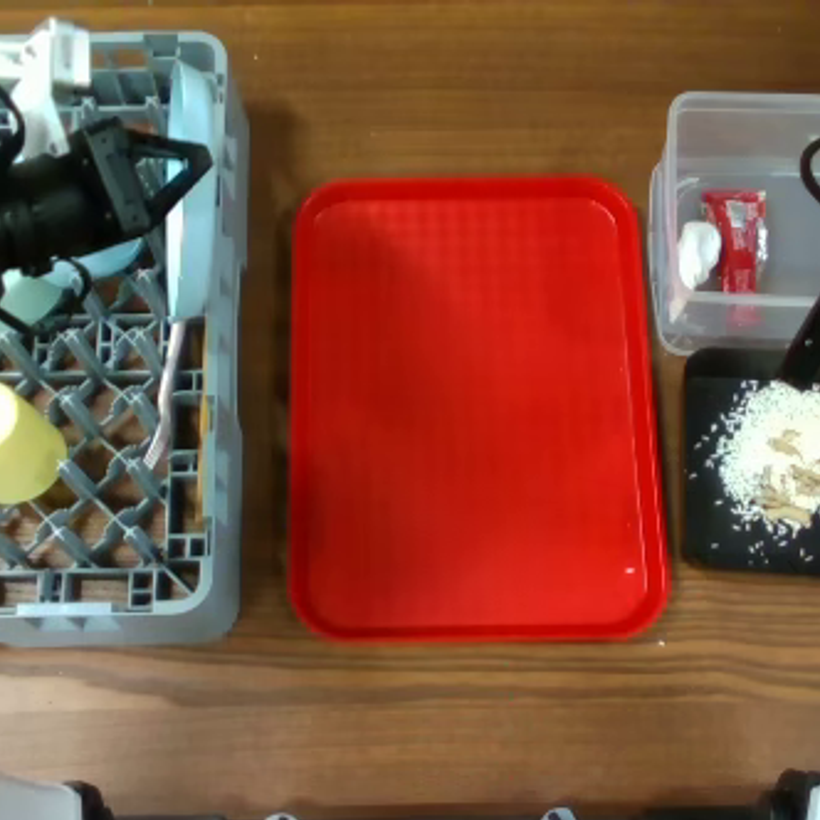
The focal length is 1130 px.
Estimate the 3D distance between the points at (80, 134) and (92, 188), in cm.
3.2
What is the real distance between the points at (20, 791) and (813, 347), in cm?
52.2
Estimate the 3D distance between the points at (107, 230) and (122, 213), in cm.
2.2
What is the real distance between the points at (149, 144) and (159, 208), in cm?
4.0
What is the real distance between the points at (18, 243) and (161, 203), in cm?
9.9
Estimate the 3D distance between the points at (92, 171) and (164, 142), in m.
0.076
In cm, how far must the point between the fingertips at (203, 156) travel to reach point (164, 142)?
3.4
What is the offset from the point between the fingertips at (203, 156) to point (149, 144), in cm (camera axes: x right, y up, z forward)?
-2.7, -0.2, -3.9
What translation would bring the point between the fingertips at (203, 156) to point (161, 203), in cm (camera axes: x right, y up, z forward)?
-2.0, -3.9, -3.7
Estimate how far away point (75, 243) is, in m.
0.666
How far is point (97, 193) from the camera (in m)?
0.652
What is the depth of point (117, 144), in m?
0.646
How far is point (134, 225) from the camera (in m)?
0.649
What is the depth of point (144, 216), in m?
0.683
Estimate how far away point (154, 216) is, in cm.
69.0
